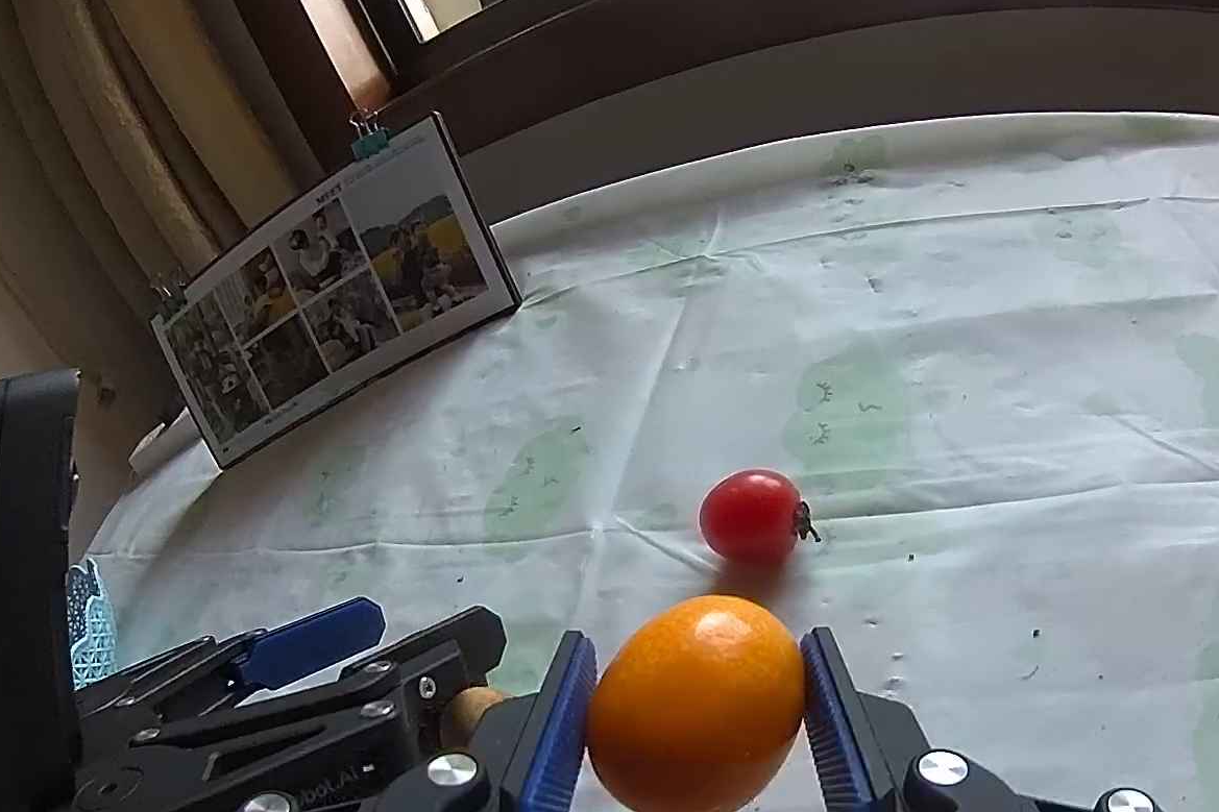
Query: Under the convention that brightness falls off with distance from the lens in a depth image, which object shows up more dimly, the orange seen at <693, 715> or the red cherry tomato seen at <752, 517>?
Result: The red cherry tomato
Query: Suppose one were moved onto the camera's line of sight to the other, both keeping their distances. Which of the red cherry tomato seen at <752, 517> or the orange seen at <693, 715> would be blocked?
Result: The red cherry tomato
